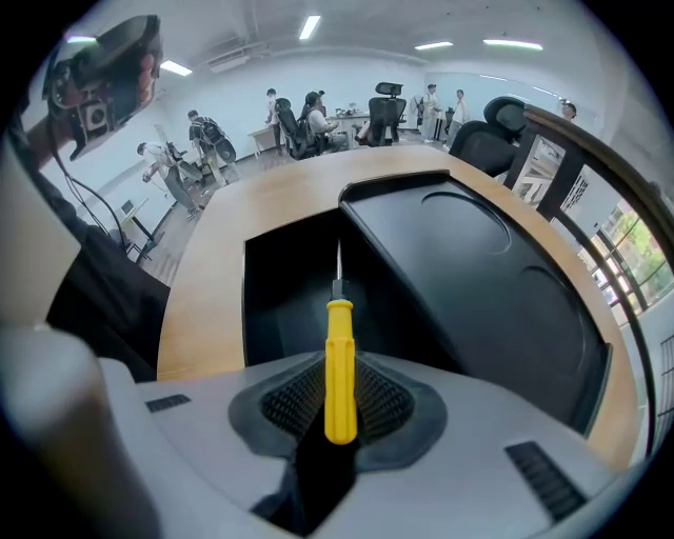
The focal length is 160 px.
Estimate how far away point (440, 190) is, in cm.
13.4
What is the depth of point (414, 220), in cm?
11.2
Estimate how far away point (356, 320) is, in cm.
15.1
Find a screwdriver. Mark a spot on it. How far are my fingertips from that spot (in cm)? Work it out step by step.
Where the fingertips would meet: pixel (328, 347), depth ≈ 10.7 cm
Screwdriver: pixel (339, 363), depth ≈ 10.3 cm
Forward = object depth - fingertip depth = 10.3 - 10.7 = -0.4 cm
Right of the fingertips ≈ 0.8 cm
Down from the fingertips ≈ 1.1 cm
Distance = √(forward² + right² + down²) = √((-0.4)² + 0.8² + 1.1²) = 1.4 cm
